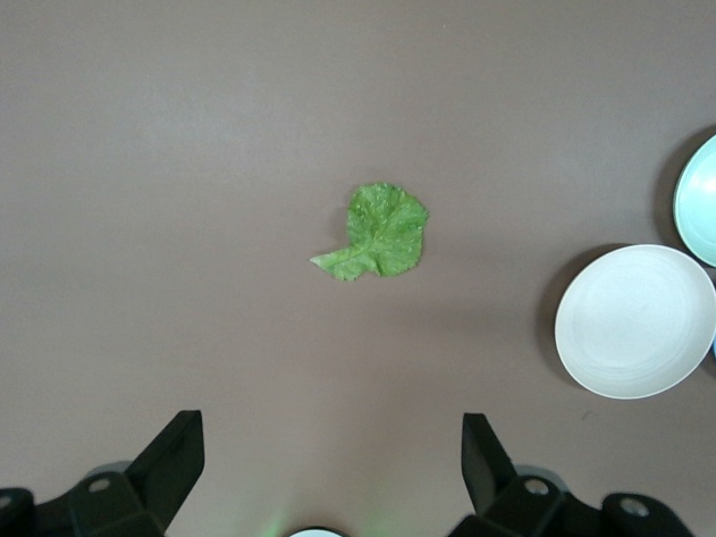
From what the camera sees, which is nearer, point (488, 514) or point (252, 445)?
point (488, 514)

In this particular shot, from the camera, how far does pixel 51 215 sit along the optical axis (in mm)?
618

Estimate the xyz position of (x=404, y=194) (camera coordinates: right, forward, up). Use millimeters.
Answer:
(63, 600, 100)

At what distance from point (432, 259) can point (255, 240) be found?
251 mm

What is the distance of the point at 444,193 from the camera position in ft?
1.98

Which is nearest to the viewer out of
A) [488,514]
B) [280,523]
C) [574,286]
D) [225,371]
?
[488,514]

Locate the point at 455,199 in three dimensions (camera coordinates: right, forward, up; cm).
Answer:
(13.4, 60.6, 9.5)

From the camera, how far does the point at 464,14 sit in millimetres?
560

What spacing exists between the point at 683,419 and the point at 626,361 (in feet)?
0.47

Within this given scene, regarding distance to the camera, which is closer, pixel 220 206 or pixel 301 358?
pixel 220 206

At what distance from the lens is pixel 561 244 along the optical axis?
2.018ft

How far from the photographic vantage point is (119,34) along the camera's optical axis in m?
0.57

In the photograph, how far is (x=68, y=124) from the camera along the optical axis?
0.59 meters

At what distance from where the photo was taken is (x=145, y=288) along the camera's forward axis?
2.090 feet

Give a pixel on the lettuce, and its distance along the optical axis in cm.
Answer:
(379, 232), 60.6 cm

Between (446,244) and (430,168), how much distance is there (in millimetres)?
107

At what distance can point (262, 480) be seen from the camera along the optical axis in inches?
27.38

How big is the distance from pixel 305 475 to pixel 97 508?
2.141ft
